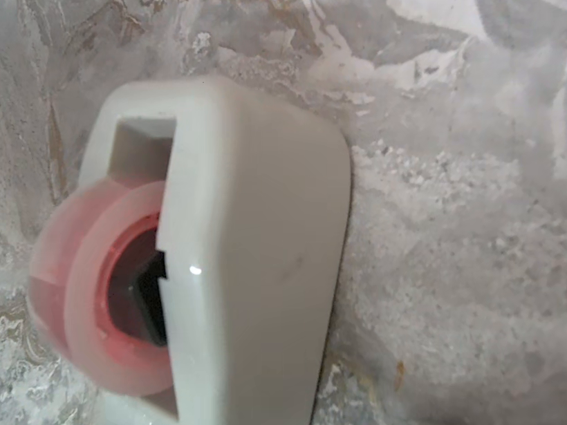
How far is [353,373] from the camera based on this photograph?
0.410 ft

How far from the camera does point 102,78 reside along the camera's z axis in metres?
0.22

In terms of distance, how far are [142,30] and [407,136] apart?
13.6 cm

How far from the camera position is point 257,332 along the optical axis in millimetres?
109

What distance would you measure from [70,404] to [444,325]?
16.2 cm

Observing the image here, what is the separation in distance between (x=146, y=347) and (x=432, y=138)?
0.09 metres

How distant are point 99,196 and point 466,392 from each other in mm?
95

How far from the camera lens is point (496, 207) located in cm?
10.9

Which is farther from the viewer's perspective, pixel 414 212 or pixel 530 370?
pixel 414 212

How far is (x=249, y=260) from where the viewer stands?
0.347ft

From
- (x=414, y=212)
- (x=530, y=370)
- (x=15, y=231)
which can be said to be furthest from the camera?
(x=15, y=231)

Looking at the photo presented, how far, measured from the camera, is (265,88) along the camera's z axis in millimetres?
158

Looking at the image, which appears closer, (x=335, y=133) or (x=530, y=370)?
(x=530, y=370)

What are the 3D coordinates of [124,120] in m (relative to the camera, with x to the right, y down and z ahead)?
(-0.039, -0.021, 0.118)

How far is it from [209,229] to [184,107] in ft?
0.09

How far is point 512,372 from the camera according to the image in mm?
102

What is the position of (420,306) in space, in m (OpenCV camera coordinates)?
(0.035, 0.022, 0.117)

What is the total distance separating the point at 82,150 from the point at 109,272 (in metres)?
0.13

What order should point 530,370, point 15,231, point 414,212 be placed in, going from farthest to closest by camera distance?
1. point 15,231
2. point 414,212
3. point 530,370

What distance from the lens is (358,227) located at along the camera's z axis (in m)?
0.13

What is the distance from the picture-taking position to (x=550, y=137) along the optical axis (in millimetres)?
104

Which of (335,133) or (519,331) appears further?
(335,133)

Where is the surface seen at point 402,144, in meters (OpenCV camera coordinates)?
(0.032, -0.018, 0.125)
